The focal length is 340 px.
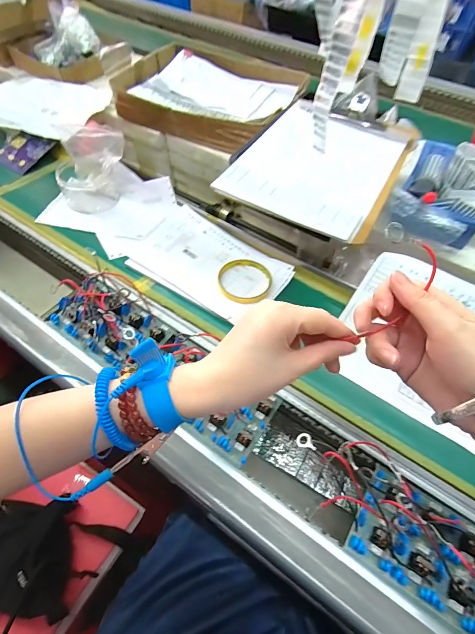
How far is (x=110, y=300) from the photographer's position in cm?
48.3

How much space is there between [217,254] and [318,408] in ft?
0.948

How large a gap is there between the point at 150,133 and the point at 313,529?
29.91 inches

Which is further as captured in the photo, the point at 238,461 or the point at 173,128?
the point at 173,128

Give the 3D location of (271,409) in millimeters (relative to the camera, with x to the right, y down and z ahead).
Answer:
(43, 117, 422)

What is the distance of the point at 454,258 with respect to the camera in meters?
0.544

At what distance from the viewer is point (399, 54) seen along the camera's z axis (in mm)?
416

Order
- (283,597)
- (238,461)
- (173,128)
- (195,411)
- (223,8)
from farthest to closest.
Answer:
(223,8), (173,128), (283,597), (238,461), (195,411)

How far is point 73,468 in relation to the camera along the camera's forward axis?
0.613 m

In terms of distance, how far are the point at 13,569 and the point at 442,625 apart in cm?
53.3

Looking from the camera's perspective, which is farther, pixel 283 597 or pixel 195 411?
pixel 283 597

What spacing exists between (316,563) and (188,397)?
0.780 ft

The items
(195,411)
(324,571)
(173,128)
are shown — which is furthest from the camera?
(173,128)

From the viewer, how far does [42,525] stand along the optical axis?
0.494 meters

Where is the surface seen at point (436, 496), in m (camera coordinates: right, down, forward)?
(0.218, 0.196, 0.366)

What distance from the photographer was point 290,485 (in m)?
0.468

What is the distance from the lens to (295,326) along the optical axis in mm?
224

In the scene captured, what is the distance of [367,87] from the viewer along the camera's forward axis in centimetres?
60.6

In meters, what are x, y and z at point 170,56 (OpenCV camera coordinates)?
(-0.155, -0.600, 0.792)

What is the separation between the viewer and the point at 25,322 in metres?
0.473

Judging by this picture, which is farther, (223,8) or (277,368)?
(223,8)

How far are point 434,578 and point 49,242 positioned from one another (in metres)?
0.676

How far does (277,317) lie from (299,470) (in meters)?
0.338
